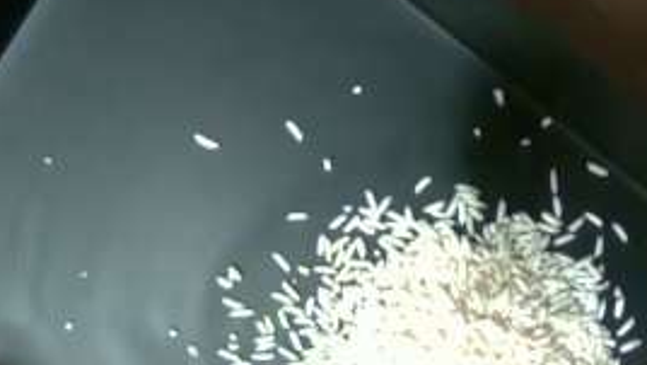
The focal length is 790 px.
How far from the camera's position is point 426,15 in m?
0.215

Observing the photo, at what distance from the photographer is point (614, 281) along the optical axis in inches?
8.42

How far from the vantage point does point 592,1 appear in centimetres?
21.4

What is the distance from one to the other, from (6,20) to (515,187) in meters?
0.146

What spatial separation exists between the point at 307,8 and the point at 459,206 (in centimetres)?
6.8

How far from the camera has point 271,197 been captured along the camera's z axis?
224 mm

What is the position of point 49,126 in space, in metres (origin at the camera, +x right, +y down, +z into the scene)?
(-0.076, -0.015, 0.230)

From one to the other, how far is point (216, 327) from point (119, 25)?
0.088m

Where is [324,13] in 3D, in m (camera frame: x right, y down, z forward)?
(0.001, -0.045, 0.219)

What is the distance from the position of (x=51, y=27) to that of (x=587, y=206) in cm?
15.6

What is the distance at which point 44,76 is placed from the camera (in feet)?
0.752

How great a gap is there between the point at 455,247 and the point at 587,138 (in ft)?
0.153

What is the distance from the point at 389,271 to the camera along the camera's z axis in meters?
0.220

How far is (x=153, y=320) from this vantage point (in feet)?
0.754

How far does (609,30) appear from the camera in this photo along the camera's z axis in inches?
8.40

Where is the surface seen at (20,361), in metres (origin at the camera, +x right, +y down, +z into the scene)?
(-0.090, 0.054, 0.235)

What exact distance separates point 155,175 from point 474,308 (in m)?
0.097

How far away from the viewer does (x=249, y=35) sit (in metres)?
0.222
